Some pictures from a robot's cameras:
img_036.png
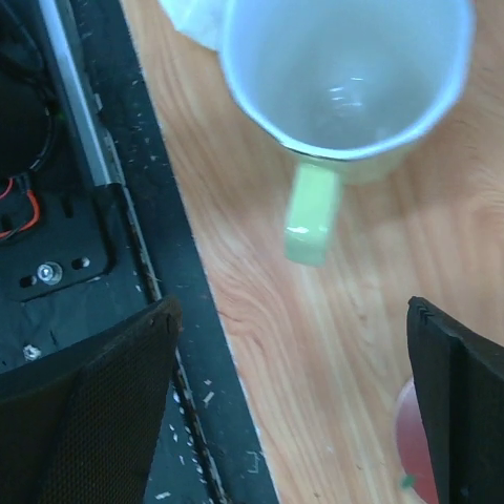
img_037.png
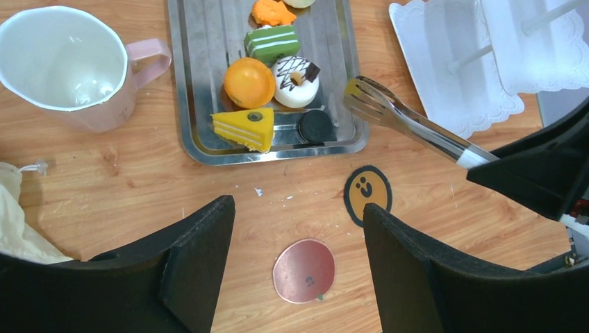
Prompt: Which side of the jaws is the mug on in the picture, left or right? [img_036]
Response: right

